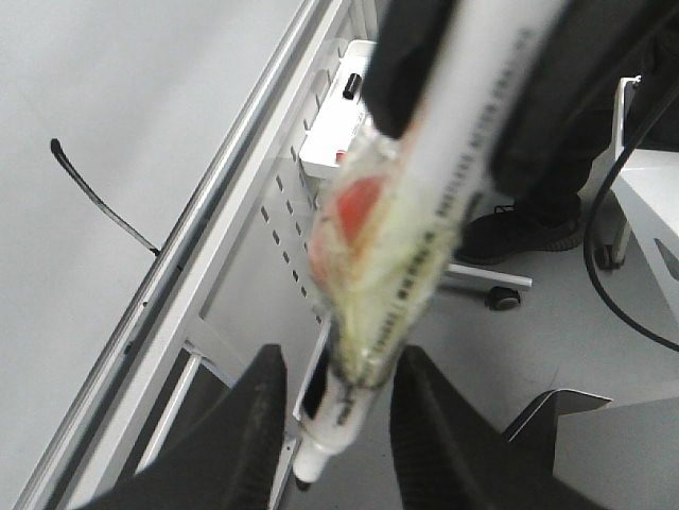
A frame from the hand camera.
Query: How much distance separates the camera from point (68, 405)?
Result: Estimated at 30.1 centimeters.
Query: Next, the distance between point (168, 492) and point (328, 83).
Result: 60.4 centimeters
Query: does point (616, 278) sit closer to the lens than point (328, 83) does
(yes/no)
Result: No
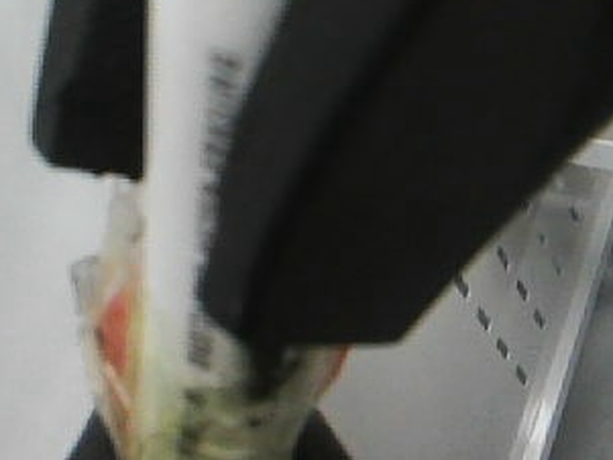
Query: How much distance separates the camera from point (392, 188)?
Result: Estimated at 6.4 centimeters.
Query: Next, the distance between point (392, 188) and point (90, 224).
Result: 23.4 centimeters
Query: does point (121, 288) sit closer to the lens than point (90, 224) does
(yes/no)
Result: Yes
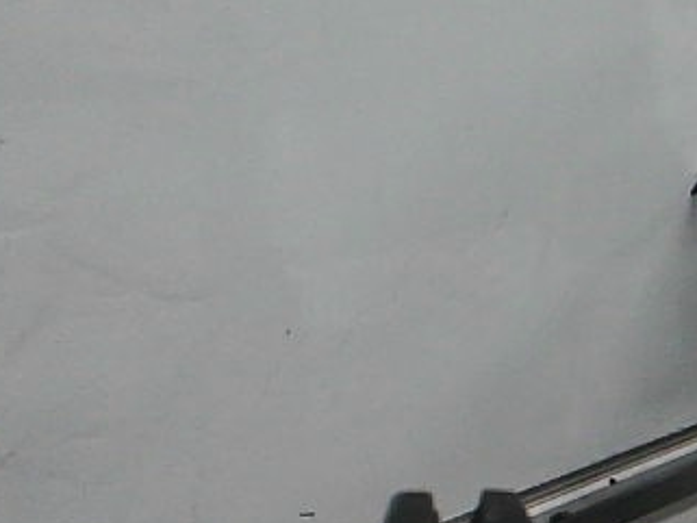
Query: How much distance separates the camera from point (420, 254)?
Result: Estimated at 33.4 centimeters.
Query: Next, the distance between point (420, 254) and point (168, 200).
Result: 8.5 centimeters
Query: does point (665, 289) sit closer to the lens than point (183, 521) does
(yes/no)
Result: No
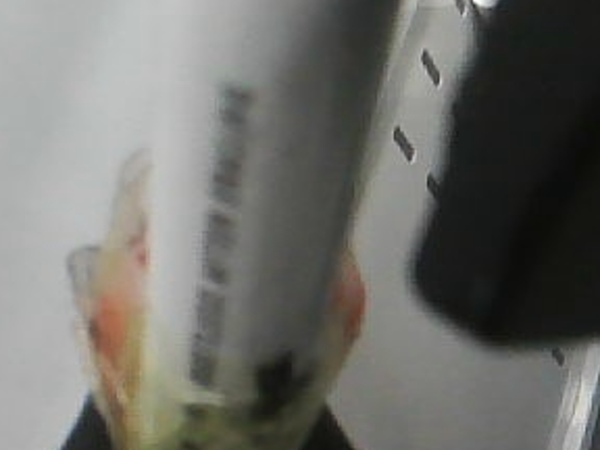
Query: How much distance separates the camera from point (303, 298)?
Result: Estimated at 7.9 centimeters.
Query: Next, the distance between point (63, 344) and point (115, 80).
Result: 7.4 centimeters
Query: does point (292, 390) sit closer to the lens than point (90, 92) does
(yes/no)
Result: Yes
